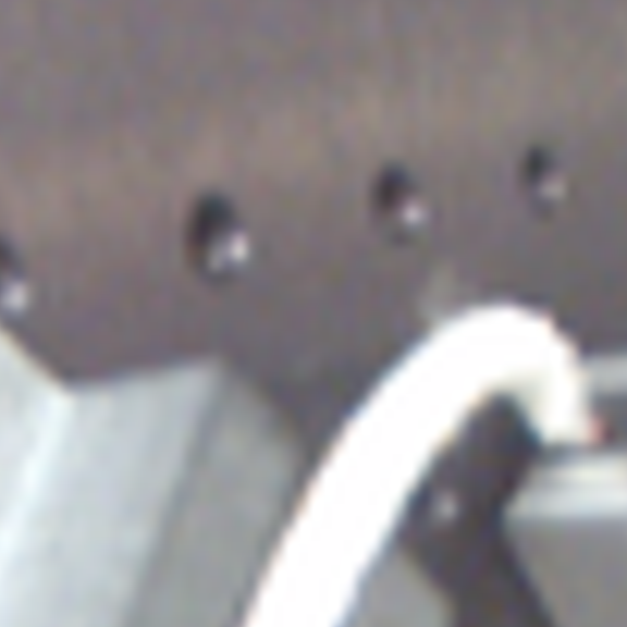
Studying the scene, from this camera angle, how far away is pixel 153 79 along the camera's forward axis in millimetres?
122

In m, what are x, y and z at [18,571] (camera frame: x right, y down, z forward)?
(-0.024, 0.015, 0.101)

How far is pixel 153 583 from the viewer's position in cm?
8.6

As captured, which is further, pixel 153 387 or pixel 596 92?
pixel 596 92

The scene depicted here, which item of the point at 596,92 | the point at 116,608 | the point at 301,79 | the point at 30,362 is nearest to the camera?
the point at 116,608

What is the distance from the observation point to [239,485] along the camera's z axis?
91mm

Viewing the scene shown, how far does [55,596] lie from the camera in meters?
0.094

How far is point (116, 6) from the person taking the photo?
0.120m

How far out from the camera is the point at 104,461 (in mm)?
98

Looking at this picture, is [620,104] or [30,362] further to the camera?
[620,104]

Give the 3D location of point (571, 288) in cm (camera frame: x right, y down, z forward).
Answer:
(3.2, -0.3, 15.8)

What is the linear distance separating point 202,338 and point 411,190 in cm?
3.1

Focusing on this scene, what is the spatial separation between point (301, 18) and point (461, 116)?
0.077 feet

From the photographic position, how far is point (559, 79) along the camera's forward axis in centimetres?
16.0

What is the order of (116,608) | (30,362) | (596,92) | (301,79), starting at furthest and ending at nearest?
(596,92) → (301,79) → (30,362) → (116,608)

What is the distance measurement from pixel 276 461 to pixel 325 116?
48mm

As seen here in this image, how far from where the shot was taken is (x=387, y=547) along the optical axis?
101mm

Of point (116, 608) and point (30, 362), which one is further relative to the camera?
point (30, 362)

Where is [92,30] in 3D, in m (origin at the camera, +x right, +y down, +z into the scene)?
(-0.020, -0.020, 0.118)

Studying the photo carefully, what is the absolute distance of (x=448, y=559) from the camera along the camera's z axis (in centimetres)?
14.1

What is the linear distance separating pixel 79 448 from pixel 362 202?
0.046 m
